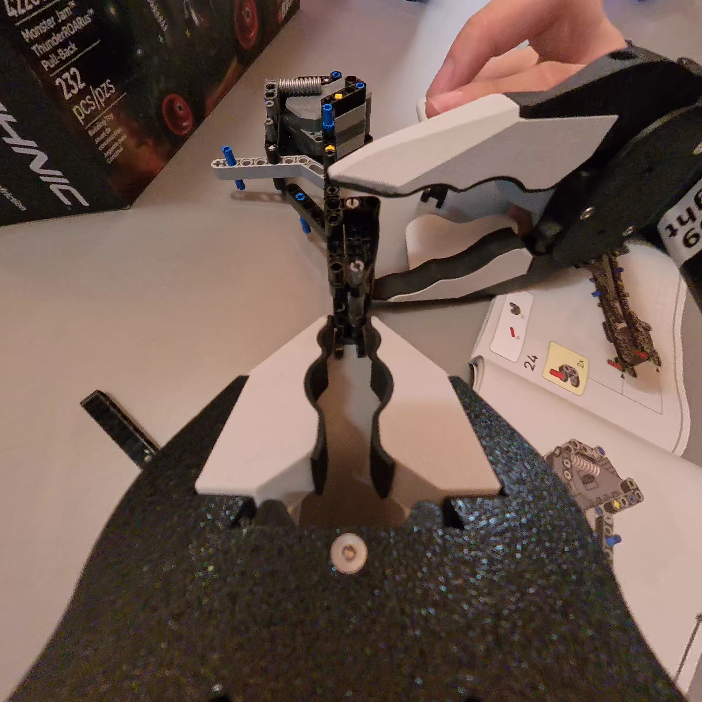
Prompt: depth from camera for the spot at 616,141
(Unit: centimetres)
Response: around 11.1 centimetres

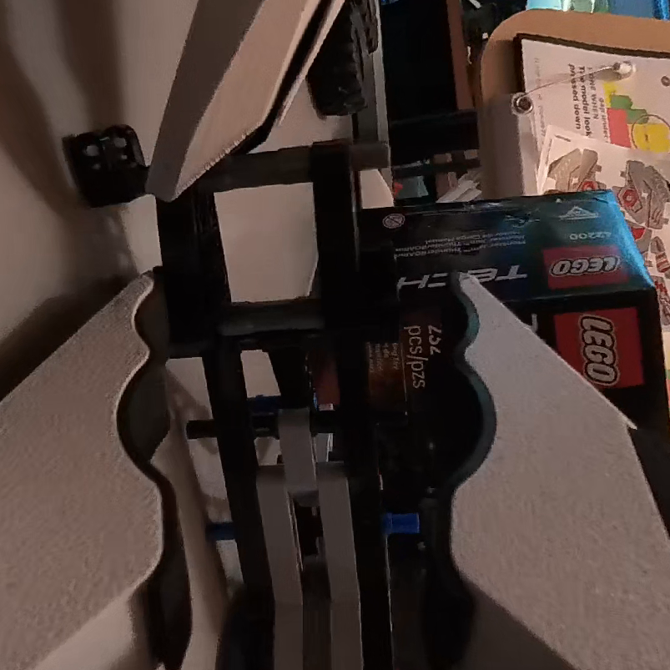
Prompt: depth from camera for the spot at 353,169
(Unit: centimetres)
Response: around 14.7 centimetres

